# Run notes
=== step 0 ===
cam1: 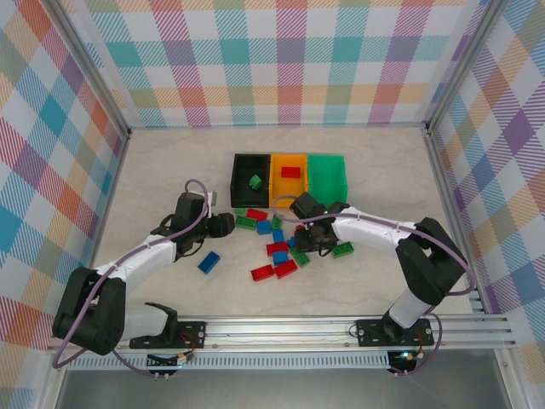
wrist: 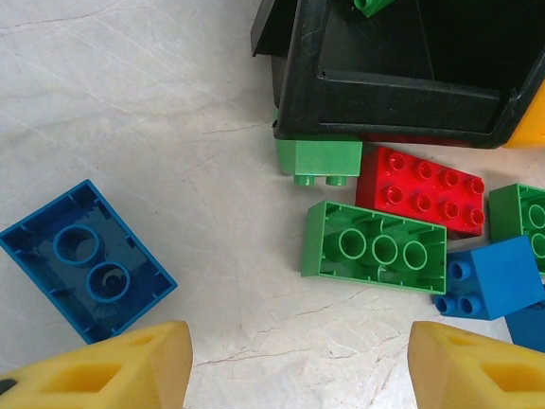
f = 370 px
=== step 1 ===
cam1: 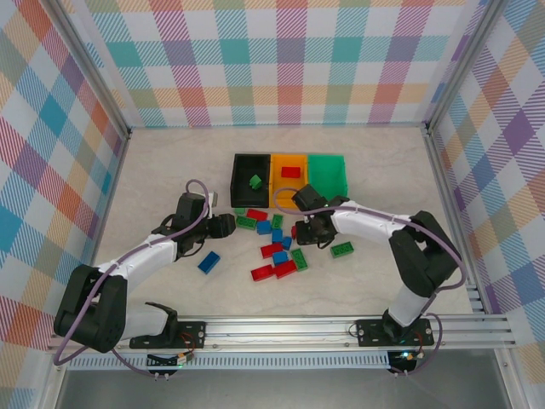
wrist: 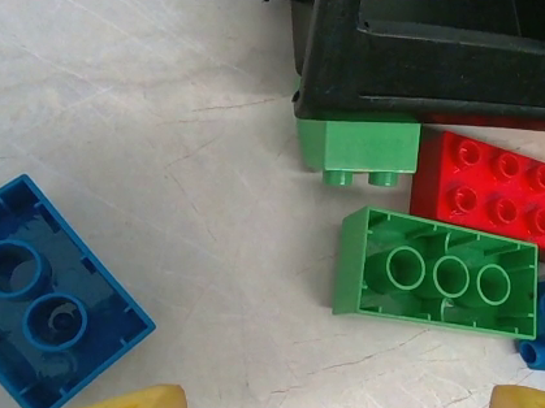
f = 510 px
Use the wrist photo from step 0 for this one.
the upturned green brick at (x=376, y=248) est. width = 31 mm
